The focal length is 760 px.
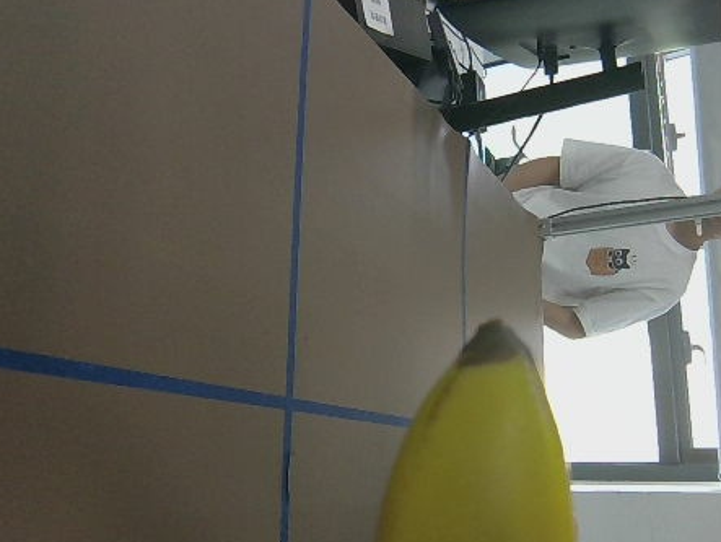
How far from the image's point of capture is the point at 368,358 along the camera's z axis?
0.734 m

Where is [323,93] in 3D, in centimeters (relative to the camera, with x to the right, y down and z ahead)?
(-3.4, -16.4, 70.9)

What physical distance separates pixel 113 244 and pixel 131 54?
0.413 ft

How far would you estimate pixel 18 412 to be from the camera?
1.276 feet

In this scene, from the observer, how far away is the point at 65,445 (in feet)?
1.350

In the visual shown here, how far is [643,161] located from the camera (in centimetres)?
212.5

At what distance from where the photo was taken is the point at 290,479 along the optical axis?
594mm

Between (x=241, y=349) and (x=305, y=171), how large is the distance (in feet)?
0.606

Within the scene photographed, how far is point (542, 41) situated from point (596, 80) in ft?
0.329

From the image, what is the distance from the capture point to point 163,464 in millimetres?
475

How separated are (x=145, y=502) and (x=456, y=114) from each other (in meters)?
0.876

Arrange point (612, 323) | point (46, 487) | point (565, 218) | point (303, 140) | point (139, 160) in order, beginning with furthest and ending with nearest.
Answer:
point (612, 323) > point (565, 218) > point (303, 140) > point (139, 160) > point (46, 487)

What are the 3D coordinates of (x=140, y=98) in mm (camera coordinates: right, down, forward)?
(-140, -110, 494)

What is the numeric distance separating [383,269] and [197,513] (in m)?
0.353

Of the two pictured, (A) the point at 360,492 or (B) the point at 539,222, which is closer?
(A) the point at 360,492

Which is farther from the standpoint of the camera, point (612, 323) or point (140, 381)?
point (612, 323)

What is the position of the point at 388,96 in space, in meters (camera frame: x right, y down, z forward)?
(0.031, -0.192, 0.840)

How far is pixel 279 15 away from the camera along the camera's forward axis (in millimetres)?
656

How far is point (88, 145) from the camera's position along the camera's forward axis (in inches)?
17.74

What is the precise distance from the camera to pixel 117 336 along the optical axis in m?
0.453

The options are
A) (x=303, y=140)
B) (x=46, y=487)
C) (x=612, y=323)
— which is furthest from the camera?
(x=612, y=323)

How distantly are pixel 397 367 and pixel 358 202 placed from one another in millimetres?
177

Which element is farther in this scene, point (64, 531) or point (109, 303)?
point (109, 303)
